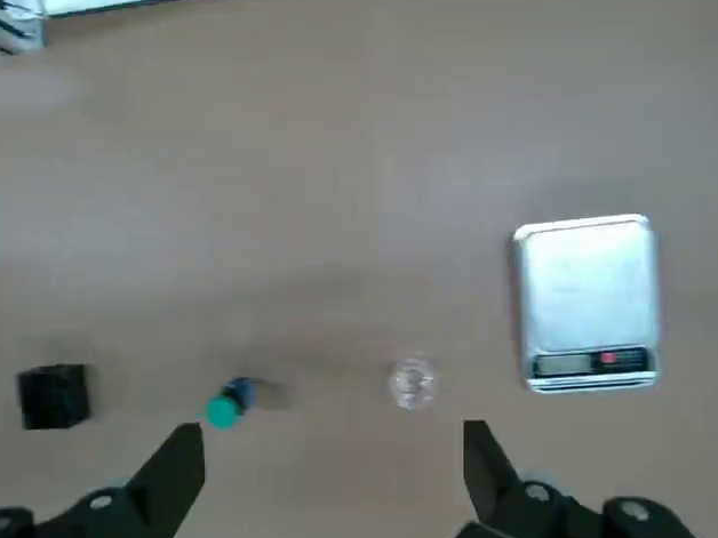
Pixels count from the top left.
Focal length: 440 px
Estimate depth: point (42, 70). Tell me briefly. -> Close to 57.3 centimetres.
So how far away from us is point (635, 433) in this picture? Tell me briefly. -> Around 53.5 centimetres.
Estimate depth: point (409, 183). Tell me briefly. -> Roughly 53.7 centimetres.
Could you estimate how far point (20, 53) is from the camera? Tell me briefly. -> I'd say 57.4 centimetres.
